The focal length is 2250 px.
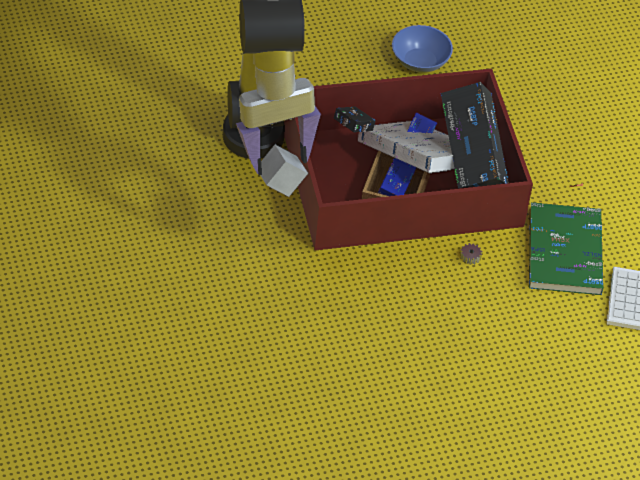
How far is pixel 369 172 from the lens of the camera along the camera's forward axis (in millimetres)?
4250

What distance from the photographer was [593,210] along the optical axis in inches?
165.53

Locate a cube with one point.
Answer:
(282, 170)

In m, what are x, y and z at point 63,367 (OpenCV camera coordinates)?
(-0.446, 0.222, 3.906)

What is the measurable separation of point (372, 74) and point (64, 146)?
0.632 m

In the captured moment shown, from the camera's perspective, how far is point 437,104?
432.3cm

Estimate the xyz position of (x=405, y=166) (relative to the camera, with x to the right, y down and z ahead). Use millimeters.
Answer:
(159, -137, 4188)

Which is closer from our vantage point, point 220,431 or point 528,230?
point 220,431

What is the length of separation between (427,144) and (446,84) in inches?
6.99

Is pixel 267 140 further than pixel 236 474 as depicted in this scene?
Yes

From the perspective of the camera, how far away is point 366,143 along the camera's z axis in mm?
4210

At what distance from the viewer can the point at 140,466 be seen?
12.408ft

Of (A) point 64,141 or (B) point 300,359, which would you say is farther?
(A) point 64,141

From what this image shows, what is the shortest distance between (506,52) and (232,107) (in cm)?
63.7

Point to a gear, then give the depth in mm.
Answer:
[471,254], 4119 mm

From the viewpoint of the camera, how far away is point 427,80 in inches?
167.94

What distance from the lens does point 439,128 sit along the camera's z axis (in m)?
4.338

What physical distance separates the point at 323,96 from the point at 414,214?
12.34 inches

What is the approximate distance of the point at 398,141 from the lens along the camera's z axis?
4.157 m
